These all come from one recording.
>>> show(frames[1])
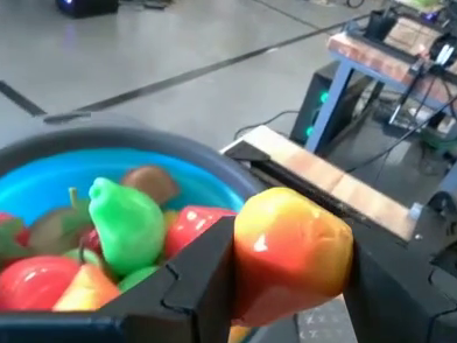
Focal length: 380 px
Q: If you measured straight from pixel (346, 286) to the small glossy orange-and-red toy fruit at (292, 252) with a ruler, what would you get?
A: Around 1.9 cm
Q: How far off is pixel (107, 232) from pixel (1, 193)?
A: Around 9.1 cm
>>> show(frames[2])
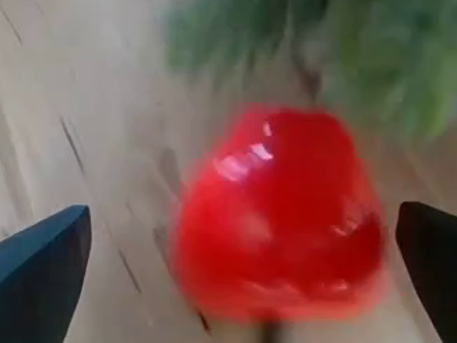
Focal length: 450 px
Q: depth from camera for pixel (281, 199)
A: Around 10.0 cm
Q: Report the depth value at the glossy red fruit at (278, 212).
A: Around 10.0 cm
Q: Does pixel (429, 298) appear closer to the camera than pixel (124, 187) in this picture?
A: Yes
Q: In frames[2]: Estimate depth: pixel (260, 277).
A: Around 10.0 cm
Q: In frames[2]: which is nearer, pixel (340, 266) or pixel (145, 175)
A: Pixel (340, 266)
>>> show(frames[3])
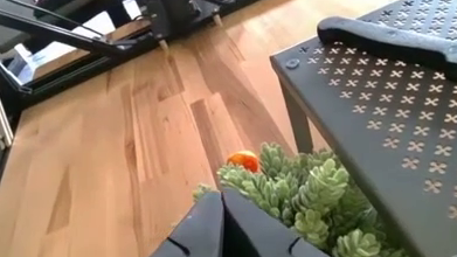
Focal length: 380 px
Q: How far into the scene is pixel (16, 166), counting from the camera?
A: Around 56.2 cm
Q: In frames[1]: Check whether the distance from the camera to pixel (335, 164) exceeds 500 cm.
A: No
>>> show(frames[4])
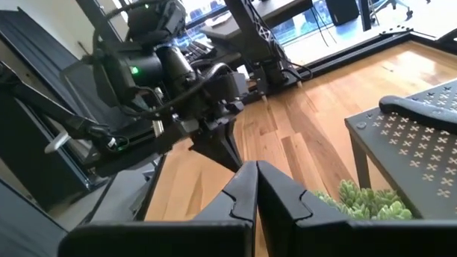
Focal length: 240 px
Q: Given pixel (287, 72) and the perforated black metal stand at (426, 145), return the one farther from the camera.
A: Pixel (287, 72)
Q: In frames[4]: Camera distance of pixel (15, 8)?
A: Around 265.6 cm
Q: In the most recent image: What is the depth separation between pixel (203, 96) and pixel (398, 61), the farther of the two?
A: Around 23.9 cm
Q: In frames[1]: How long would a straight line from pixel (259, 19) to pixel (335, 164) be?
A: Around 272.9 cm
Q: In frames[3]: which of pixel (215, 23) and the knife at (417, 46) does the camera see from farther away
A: Pixel (215, 23)
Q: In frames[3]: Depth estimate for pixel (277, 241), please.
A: Around 7.4 cm
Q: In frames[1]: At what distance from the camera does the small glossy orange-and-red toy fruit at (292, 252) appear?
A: Around 8.4 cm
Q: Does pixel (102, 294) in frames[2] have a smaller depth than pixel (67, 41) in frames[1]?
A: Yes
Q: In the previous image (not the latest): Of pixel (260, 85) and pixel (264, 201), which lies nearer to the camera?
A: Pixel (264, 201)
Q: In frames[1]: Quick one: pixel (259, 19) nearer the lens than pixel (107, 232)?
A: No
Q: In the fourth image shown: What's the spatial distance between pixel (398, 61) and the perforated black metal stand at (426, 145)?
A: Around 46.7 cm
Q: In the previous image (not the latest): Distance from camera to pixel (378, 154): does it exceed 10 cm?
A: Yes
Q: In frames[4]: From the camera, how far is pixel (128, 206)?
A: Around 208.0 cm
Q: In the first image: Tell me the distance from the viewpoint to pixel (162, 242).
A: Around 22.0 cm
